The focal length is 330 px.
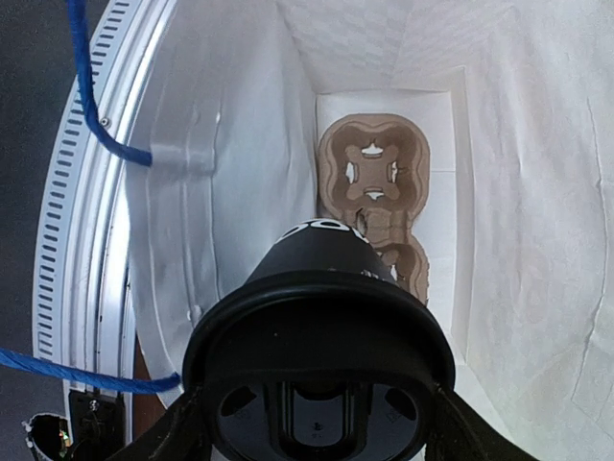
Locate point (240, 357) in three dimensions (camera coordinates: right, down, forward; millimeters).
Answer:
(-17, 31, 73)

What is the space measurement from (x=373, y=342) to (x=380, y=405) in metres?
0.020

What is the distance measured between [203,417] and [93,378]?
1.045 feet

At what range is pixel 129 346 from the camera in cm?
29.8

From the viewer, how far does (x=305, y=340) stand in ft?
0.241

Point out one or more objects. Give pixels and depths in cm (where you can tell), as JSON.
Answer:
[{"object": "bag", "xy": [216, 144]}, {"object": "lid", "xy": [317, 337], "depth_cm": 7.4}]

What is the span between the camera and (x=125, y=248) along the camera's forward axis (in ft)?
0.959

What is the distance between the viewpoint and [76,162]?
0.267m

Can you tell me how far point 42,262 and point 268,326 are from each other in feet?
1.076

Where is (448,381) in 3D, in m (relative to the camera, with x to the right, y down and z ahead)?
(0.041, 0.046, 0.084)

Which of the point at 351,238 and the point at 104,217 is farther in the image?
the point at 104,217

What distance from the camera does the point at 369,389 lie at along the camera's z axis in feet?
0.246

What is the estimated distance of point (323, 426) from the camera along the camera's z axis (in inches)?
3.09

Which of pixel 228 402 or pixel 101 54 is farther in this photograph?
pixel 101 54

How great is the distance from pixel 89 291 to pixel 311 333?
312 millimetres

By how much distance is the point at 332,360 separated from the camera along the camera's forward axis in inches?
2.68

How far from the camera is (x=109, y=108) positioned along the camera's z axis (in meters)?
0.273

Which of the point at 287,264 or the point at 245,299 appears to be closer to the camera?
the point at 245,299
